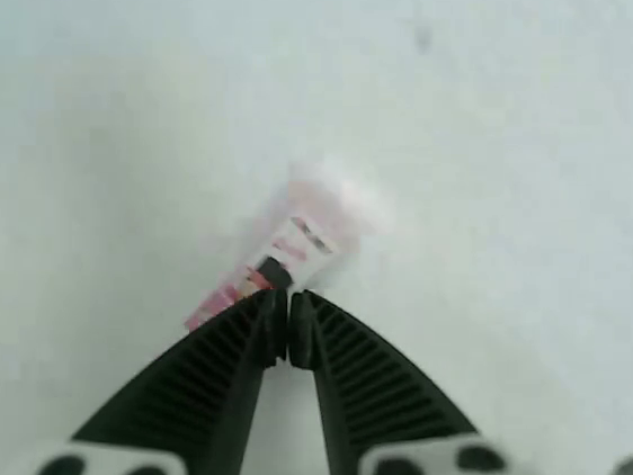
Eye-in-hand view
In terms of distance from the camera, does the surface at column 560, row 101 exceed the surface at column 231, row 295? Return a boolean. -> False
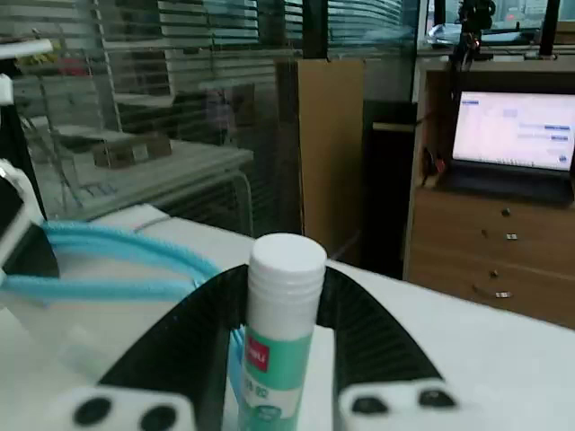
In terms of distance from the camera, does the surface at column 347, row 367 exceed the glue stick near column 279, row 341? Return a boolean. -> False
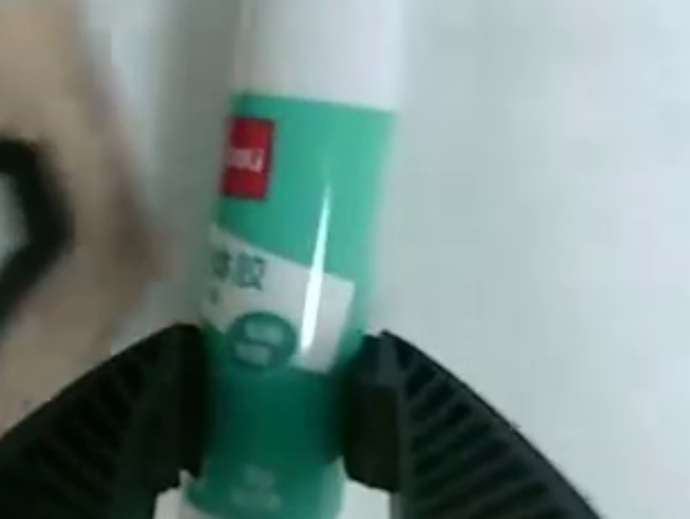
In terms of distance from the camera, does the surface at column 406, row 445 exceed the surface at column 117, row 160? Return a boolean. -> False
